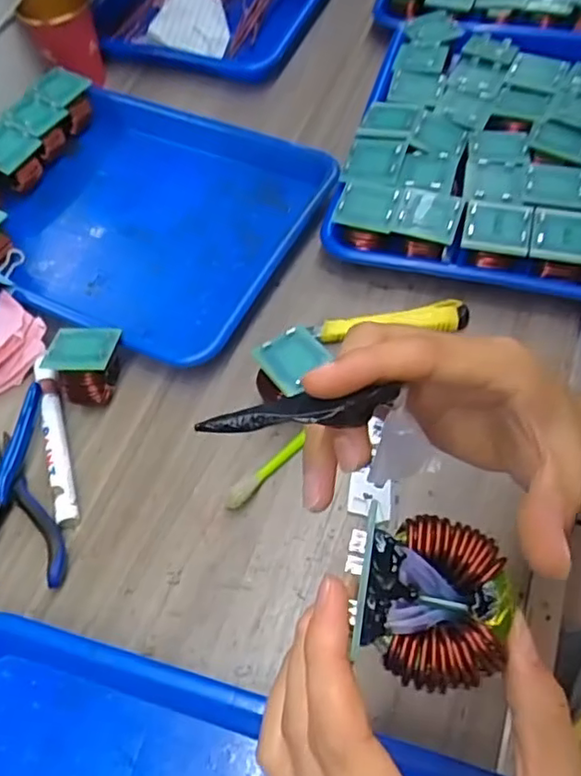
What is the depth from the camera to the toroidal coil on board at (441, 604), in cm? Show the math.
Edge pixels: (432, 514), (432, 692)
Actual size across the view: about 5.1 cm
Size in pixels = 692 - 514 = 178 px
Focal length: about 620 px
Depth = focal length * actual size / size in pixels = 620 * 5.1 / 178 = 17.8 cm
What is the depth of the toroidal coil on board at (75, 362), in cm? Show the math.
Edge pixels: (39, 367), (119, 367)
Actual size across the view: about 5.7 cm
Size in pixels = 119 - 39 = 80 px
Depth = focal length * actual size / size in pixels = 620 * 5.7 / 80 = 44.2 cm
